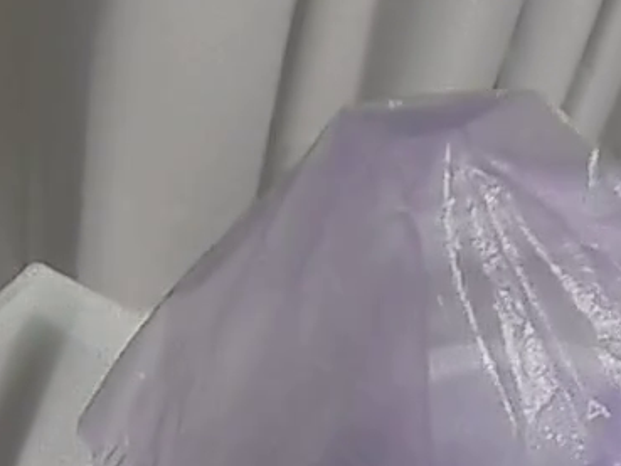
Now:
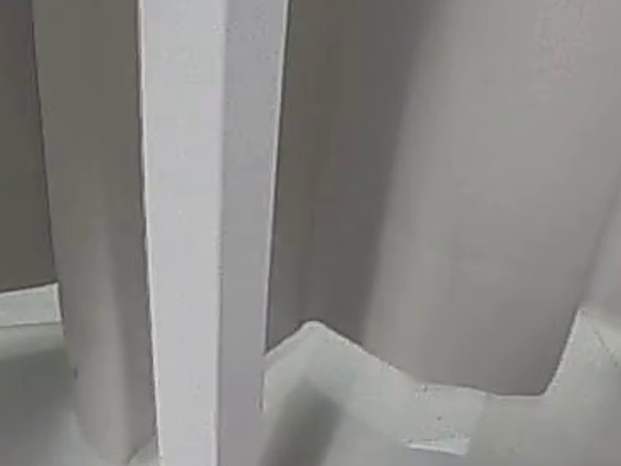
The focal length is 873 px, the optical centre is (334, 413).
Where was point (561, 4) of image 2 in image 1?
[204, 0]
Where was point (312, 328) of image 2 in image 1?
[34, 271]
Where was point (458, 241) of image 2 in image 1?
[143, 193]
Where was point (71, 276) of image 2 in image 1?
out of view
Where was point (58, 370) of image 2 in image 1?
out of view
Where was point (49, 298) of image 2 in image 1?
out of view
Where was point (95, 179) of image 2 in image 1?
out of view
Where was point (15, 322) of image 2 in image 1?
out of view
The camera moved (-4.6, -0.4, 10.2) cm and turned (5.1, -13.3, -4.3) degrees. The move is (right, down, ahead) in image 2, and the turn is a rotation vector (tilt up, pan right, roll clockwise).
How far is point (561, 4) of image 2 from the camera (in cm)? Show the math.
Match in image 1: (204, 0)
Lens distortion: too large to triangulate
Estimated depth: about 33.5 cm
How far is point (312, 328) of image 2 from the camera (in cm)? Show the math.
Match in image 1: (34, 271)
Lens distortion: too large to triangulate
Estimated depth: about 49.0 cm
